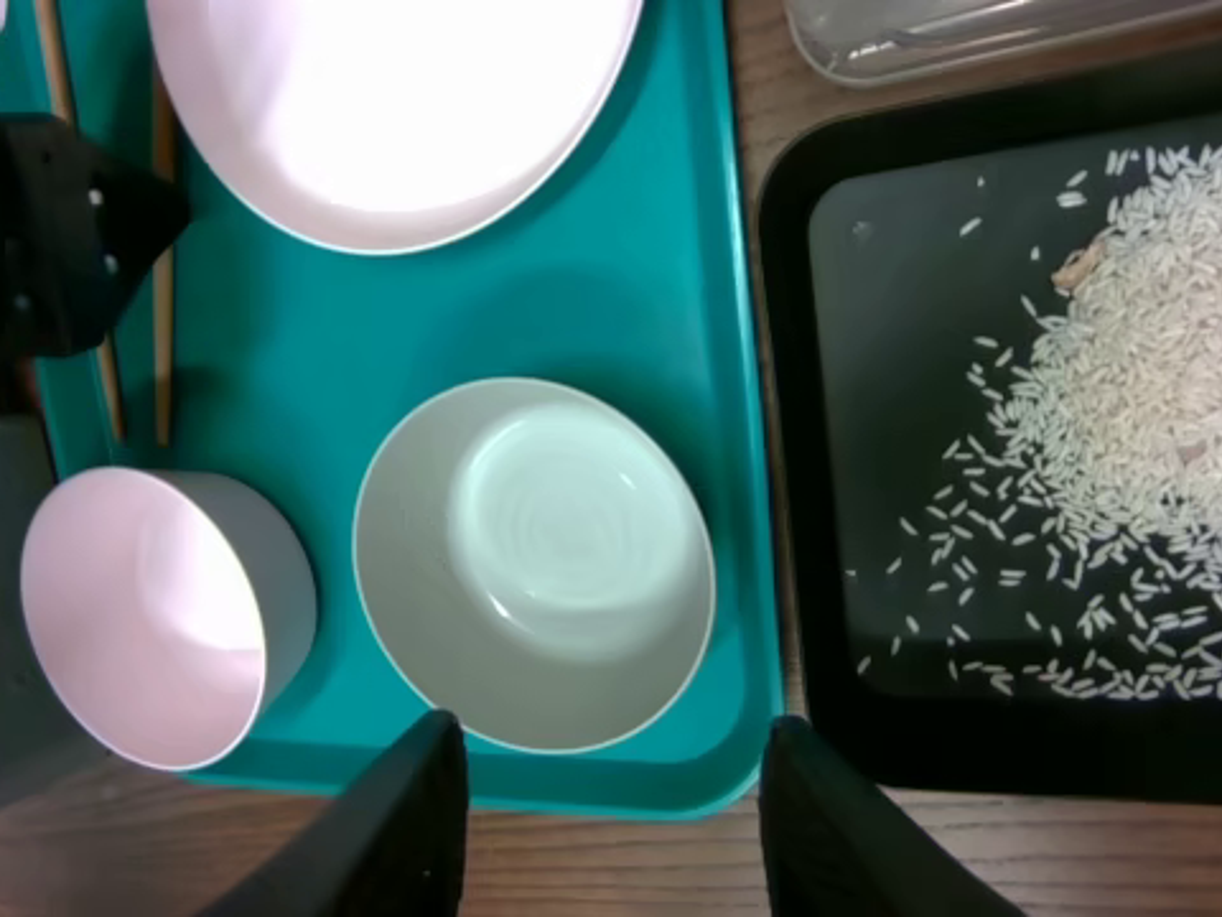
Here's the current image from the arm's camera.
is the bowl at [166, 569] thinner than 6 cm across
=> no
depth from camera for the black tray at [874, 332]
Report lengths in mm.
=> about 254 mm
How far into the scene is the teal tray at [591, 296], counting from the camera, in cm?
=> about 28.2 cm
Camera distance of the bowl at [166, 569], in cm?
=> about 35.0 cm
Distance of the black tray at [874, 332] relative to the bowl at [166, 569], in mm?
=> about 299 mm
